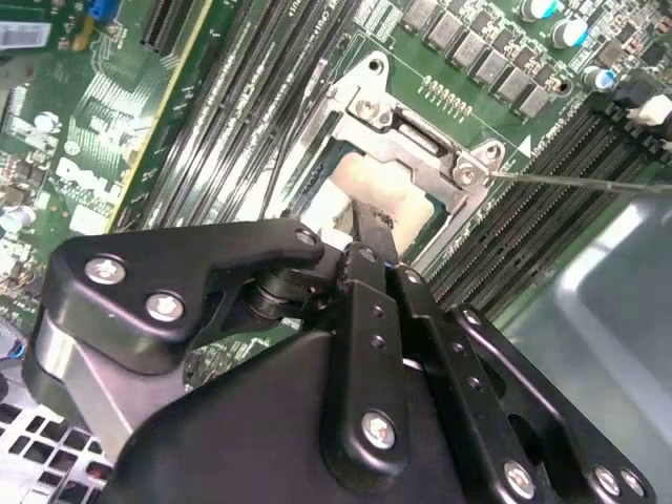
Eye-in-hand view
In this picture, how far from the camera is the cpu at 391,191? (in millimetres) Its depth is about 163 millimetres.
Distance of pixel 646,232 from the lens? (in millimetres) Close to 167 millimetres.
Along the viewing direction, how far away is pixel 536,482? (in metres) 0.067 metres, roughly.
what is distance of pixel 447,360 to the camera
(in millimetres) Estimated at 88 millimetres.
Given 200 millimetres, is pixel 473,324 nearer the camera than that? yes
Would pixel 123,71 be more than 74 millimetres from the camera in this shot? yes
